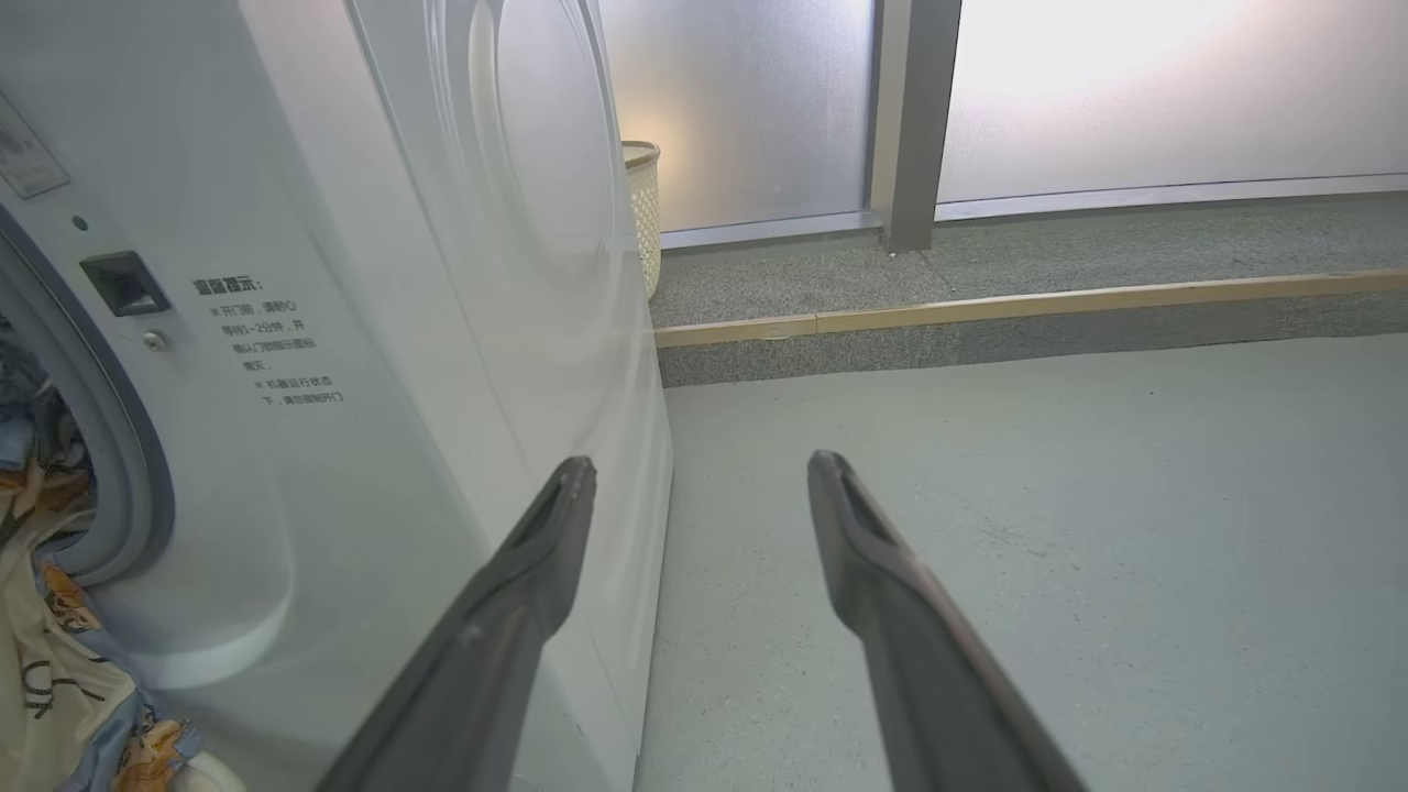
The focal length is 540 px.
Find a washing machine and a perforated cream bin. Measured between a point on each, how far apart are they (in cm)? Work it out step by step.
Washing machine: pixel (325, 289), depth ~ 16.1 cm
Perforated cream bin: pixel (642, 152), depth ~ 86.3 cm
Difference across the image ~ 35.3 cm
Depth difference = 86.3 - 16.1 = 70.2 cm
Total distance = sqrt(difference across the image**2 + depth difference**2) = sqrt(35.3**2 + 70.2**2) = 78.6 cm
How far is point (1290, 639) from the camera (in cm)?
49.2
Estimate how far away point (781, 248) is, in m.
1.10
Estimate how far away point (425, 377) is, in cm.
19.2
